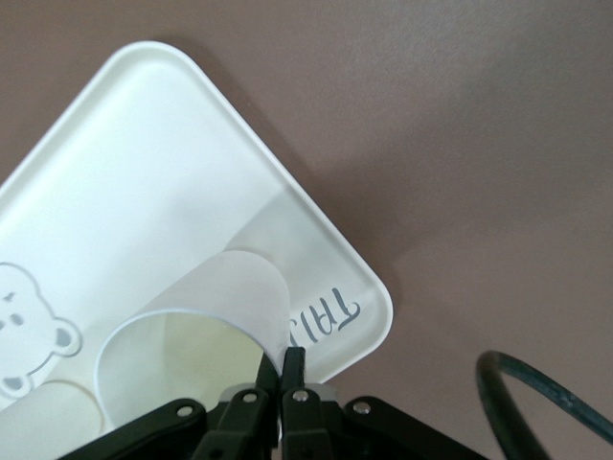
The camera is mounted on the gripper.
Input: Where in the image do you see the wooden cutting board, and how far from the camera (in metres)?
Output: I can't tell, because I don't see any wooden cutting board.
Input: Where in the image do you see the tray, and how far from the camera (in metres)?
Output: [145, 162], 0.22 meters
Input: which one is more distant the surface at [152, 395] or the surface at [236, 149]
Output: the surface at [236, 149]
